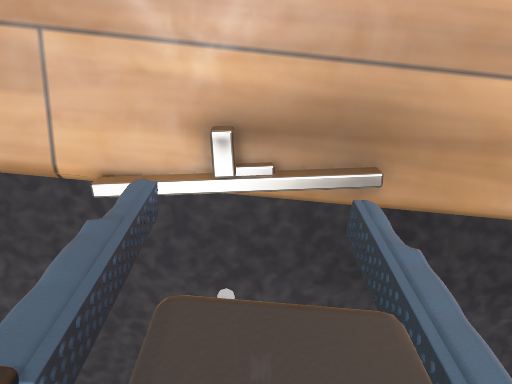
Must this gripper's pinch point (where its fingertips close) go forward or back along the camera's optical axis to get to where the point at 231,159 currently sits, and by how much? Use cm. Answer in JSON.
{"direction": "forward", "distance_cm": 6.9}

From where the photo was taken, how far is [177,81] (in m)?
0.23

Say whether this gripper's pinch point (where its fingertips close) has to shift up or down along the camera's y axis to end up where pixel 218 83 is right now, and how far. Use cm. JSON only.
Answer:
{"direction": "up", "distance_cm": 7.0}

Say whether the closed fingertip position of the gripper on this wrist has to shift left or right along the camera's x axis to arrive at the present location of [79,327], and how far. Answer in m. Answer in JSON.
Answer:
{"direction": "left", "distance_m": 0.039}

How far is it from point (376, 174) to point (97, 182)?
171 millimetres

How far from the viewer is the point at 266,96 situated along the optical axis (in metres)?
0.24

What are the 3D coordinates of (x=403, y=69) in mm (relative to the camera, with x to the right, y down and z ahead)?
(85, -71, 229)

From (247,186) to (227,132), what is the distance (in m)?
0.04

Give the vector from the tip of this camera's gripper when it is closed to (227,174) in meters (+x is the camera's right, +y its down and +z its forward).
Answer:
(-0.017, -0.017, 0.072)

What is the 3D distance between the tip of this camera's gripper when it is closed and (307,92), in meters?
0.10

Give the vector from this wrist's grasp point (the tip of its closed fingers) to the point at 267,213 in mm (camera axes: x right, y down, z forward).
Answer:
(32, 52, 925)

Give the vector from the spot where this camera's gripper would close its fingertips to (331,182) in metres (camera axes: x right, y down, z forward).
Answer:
(0.047, -0.013, 0.074)

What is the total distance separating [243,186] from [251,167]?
0.01 meters

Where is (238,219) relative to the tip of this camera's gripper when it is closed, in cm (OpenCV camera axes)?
(-4.8, 6.9, 93.2)

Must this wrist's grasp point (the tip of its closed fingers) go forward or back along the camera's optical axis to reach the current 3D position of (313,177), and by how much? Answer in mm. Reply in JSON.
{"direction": "forward", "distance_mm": 73}

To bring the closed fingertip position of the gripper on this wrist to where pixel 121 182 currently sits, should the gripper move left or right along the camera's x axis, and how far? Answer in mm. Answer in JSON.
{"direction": "left", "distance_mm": 82}

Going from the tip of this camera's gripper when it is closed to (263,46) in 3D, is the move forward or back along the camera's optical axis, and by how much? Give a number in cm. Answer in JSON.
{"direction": "forward", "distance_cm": 5.6}

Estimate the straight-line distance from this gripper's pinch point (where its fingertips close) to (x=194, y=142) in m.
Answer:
0.10

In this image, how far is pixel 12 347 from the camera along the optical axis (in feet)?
0.26

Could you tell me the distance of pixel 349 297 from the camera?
1207mm
